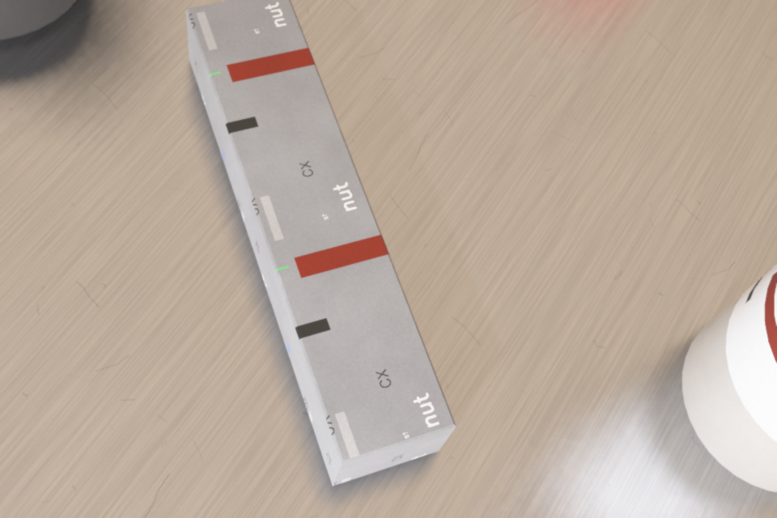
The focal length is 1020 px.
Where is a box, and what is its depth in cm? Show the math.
Pixel: (316, 241)
Opposite edges: (254, 249), (372, 210)
Size in pixels = sqrt((372 - 254)**2 + (249 - 210)**2) = 124 px
Real size ~ 4.8 cm
Depth = focal length * real size / size in pixels = 1020 * 4.8 / 124 = 39.5 cm
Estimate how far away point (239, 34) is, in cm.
39.9
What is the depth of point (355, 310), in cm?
35.7
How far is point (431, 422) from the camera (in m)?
0.344
